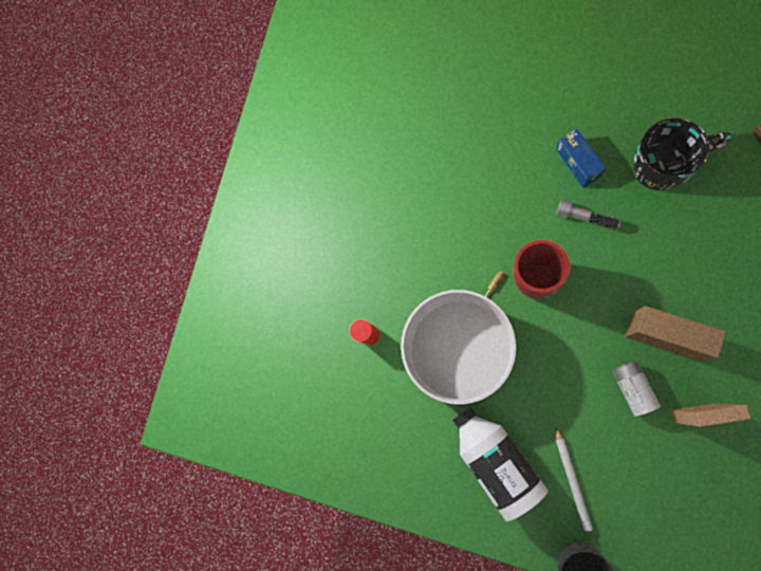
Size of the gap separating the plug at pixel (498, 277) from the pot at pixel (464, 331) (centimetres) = 1
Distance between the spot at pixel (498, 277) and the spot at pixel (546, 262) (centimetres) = 7
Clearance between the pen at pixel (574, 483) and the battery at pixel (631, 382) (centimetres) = 9
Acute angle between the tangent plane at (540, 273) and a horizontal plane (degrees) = 0
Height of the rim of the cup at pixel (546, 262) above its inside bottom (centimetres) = 8
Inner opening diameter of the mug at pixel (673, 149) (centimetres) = 8
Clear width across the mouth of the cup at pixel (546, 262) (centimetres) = 6
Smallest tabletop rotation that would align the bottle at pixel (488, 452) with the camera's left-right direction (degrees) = 55
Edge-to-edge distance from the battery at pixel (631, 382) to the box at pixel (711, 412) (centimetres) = 2
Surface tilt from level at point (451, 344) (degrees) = 0
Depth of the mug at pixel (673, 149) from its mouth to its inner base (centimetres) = 6
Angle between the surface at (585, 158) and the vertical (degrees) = 90
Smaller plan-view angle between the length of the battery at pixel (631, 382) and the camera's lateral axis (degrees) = 68
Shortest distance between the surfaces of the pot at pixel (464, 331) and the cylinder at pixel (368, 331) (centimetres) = 4
